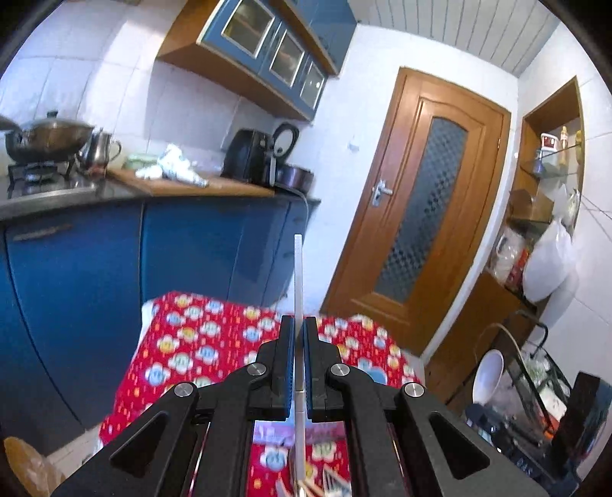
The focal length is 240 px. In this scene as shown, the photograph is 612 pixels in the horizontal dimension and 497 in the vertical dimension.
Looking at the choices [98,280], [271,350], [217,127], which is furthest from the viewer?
[217,127]

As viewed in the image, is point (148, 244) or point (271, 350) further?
point (148, 244)

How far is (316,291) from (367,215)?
2.183 feet

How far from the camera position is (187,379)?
0.302 metres

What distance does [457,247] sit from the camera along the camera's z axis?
1294 millimetres

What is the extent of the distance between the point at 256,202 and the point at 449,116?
4.472 feet

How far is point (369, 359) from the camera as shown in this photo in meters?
0.483

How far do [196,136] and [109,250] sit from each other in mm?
892

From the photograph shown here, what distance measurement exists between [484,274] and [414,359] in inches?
31.56

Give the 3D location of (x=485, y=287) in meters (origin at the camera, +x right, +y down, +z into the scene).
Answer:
(1.067, 0.148, 1.059)

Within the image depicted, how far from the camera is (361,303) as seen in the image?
161.0 cm

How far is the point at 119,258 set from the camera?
0.467 metres

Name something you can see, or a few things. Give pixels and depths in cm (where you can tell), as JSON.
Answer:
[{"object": "wooden door", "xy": [421, 214], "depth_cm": 134.6}, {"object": "white chopstick", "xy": [297, 275]}]

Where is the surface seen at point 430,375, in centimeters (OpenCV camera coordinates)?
(85.6, 75.3, 126.1)

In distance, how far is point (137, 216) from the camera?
479mm

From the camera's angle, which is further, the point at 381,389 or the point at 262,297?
the point at 262,297

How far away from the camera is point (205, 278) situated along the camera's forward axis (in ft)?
2.784

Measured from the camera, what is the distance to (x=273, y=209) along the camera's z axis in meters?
1.105
